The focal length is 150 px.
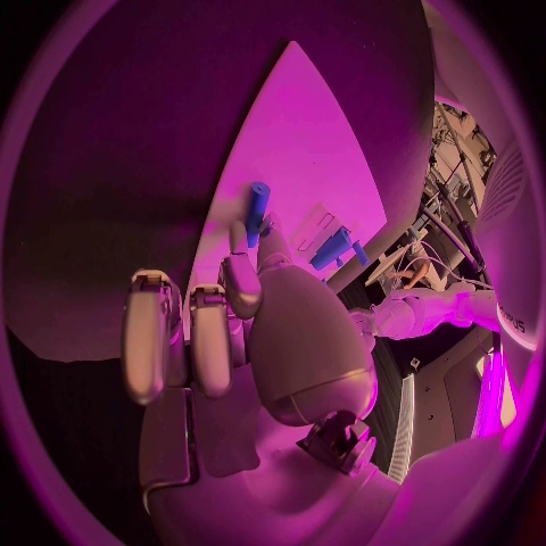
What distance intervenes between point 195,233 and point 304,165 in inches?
4.03

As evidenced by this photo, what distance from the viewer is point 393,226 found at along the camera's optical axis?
0.376 meters

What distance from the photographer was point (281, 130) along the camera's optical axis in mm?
84

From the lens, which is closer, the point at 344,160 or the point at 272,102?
the point at 272,102

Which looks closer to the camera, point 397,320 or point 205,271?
point 205,271

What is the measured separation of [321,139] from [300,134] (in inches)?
0.80

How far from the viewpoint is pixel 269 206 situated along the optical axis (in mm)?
131

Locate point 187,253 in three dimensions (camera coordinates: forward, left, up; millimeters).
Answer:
(131, 77, 15)

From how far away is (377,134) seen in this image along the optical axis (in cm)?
11.1

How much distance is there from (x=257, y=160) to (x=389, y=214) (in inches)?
13.95

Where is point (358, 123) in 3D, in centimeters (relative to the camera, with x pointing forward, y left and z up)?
(9.7, -7.9, 10.5)

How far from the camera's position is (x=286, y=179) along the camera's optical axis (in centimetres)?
11.6

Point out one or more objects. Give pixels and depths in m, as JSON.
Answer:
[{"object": "small blue peg", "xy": [258, 209], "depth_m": 0.114}]

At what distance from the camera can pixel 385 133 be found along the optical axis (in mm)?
112

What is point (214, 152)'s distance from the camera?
8.2cm

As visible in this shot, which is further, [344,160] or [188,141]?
[344,160]

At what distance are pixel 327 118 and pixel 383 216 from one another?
28.2 cm

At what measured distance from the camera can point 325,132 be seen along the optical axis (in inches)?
3.76
